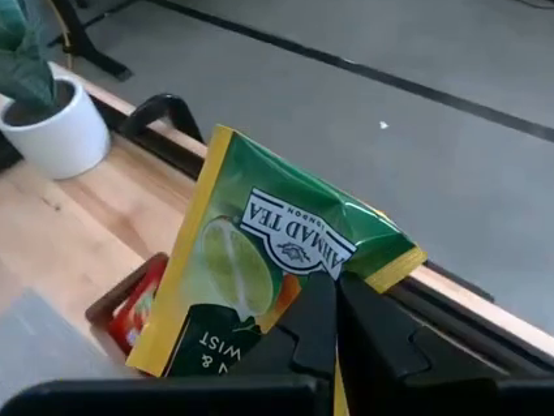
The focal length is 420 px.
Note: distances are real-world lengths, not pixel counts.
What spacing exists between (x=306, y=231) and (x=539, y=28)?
2.383 metres

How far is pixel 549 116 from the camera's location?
5.156 feet

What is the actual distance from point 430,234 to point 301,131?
68.8 cm

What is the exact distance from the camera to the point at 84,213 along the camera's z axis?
0.453 metres

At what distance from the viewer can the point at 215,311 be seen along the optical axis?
114mm

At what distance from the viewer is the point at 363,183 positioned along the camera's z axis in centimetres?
149.6

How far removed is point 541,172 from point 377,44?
1.027 m

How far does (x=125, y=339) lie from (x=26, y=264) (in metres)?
0.185

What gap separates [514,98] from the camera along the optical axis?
1666 mm

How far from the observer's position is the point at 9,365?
1.157 feet

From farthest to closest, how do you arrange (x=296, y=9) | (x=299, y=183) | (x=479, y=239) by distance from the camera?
(x=296, y=9), (x=479, y=239), (x=299, y=183)

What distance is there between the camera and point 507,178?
1.416m

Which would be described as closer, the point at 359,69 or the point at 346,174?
the point at 346,174

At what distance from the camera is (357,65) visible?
1.972 metres

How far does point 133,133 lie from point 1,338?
245 millimetres

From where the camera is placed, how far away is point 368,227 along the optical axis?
0.105 meters

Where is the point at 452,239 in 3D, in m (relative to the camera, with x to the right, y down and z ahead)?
(0.554, 0.098, 1.294)

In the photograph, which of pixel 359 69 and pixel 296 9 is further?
pixel 296 9

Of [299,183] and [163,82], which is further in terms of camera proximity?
[163,82]

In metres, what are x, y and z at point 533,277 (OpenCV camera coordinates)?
(0.746, 0.200, 1.175)

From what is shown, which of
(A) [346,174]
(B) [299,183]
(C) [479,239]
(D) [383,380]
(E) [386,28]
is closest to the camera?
(D) [383,380]

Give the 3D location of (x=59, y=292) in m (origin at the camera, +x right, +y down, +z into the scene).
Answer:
(-0.197, 0.077, 0.391)

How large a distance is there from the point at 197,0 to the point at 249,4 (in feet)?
1.210
